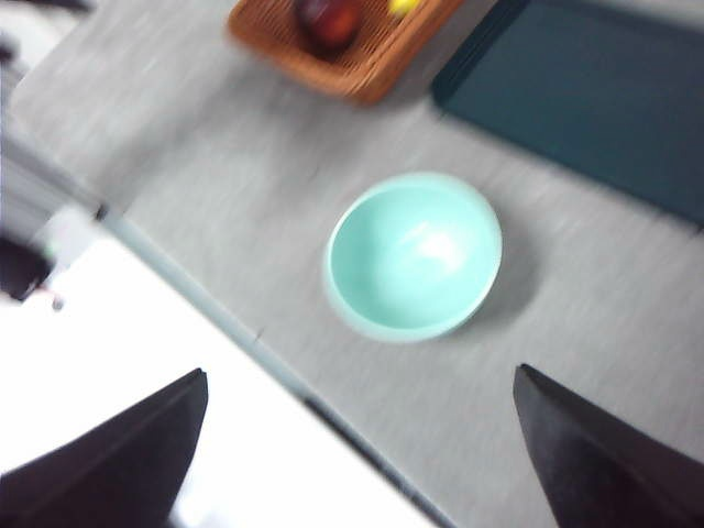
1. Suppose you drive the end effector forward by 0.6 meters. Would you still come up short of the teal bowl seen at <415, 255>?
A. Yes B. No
B
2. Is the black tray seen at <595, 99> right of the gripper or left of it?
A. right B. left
A
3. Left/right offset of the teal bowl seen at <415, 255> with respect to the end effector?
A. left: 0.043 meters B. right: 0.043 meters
B
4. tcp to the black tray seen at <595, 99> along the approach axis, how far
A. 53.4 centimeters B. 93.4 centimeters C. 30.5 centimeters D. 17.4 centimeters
C
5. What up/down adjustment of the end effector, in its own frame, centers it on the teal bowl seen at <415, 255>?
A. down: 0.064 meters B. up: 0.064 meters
A
